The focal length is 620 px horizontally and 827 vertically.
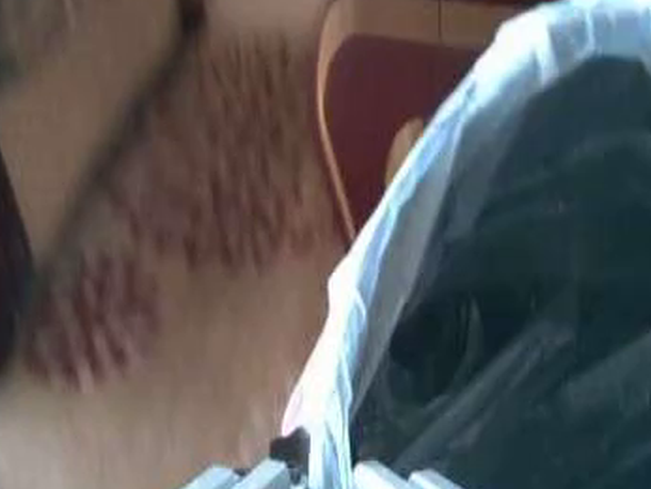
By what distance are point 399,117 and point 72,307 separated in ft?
1.840

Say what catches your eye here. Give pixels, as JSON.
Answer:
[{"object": "bin", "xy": [610, 358]}]

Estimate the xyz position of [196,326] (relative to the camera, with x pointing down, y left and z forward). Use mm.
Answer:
(89, 189, 879)

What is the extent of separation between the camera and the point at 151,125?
112.9 cm

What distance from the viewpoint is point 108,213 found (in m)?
0.993

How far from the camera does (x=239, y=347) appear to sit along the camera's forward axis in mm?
861

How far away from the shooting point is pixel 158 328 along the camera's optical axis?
0.882m

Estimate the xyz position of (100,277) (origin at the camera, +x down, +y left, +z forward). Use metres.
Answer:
(0.038, 0.352, 0.932)

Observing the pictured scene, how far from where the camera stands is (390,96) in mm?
630

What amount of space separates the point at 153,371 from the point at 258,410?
0.526 feet

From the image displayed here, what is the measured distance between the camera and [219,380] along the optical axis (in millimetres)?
847

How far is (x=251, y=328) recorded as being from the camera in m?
0.879

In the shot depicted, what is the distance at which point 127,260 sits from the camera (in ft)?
3.094
